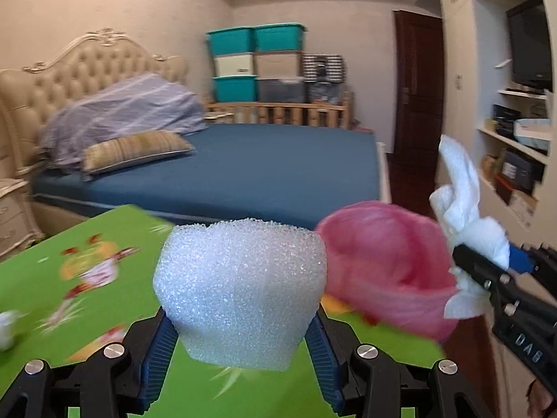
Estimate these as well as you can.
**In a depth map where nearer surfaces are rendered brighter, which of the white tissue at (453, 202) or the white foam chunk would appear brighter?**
the white foam chunk

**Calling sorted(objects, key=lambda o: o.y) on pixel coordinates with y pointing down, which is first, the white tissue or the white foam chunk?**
the white tissue

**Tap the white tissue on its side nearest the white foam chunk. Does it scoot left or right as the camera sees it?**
right

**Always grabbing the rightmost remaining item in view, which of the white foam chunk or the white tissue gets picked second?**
the white foam chunk

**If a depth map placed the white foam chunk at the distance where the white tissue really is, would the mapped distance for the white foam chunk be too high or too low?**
too high

